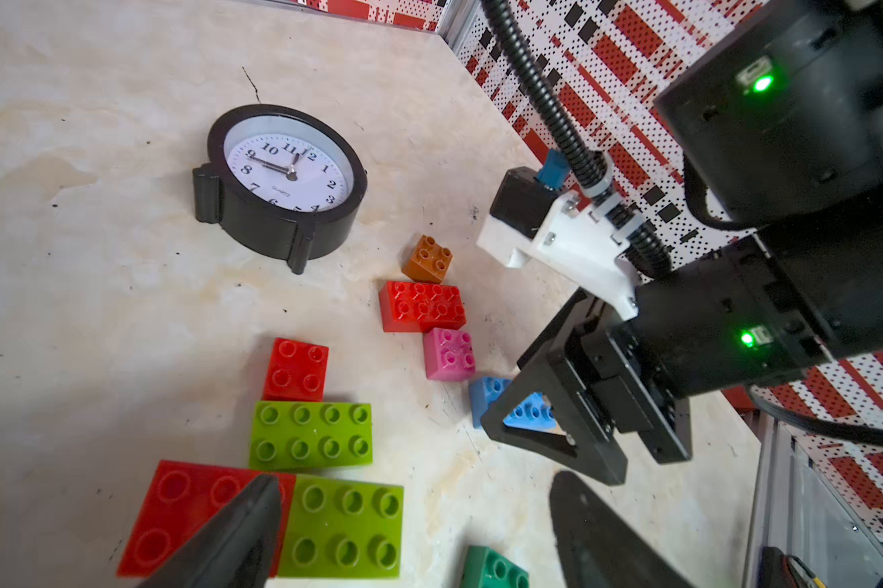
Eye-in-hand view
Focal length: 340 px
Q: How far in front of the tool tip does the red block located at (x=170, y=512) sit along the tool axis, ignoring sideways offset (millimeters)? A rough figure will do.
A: 10
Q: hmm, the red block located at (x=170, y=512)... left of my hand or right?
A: left
